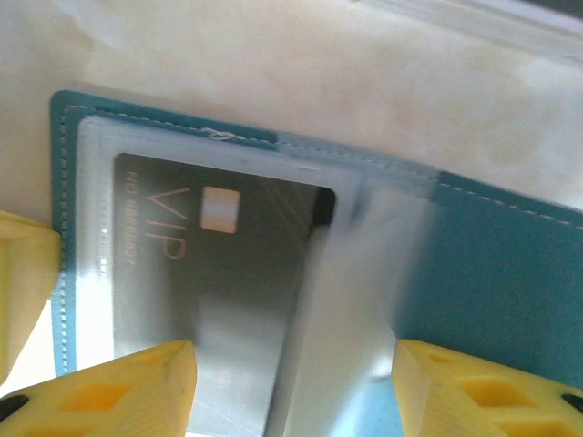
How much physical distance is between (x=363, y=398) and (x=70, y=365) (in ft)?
0.30

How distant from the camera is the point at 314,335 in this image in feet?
0.33

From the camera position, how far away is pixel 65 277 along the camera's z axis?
0.330ft

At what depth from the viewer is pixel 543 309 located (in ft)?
0.29

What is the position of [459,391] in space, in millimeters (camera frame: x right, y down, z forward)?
(31, 31, 65)

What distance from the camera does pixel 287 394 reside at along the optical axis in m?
0.11

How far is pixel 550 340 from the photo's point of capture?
0.299 feet

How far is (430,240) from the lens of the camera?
9.1cm

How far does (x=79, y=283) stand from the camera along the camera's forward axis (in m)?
0.10

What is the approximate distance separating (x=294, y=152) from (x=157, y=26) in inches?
1.76

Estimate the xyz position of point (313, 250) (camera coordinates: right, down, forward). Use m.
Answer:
(0.006, 0.007, 0.093)

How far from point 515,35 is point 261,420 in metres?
0.13

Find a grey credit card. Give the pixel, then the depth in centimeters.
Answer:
[209, 273], 9.5 centimeters

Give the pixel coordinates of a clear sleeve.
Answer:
(345,301)

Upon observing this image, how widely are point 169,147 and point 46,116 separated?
1.48 inches

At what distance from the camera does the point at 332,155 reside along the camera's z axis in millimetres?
92
